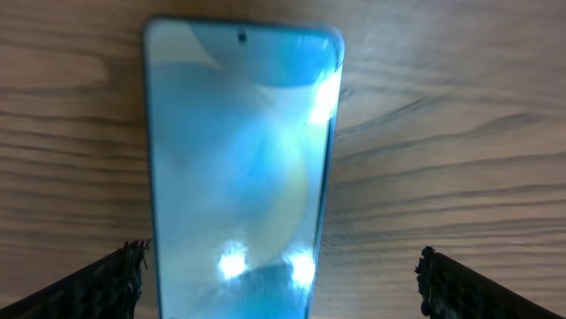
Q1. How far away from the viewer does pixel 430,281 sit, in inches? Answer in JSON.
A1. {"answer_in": 4}

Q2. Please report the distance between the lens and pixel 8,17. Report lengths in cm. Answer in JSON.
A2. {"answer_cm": 11}

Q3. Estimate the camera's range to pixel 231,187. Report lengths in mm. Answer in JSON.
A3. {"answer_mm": 126}

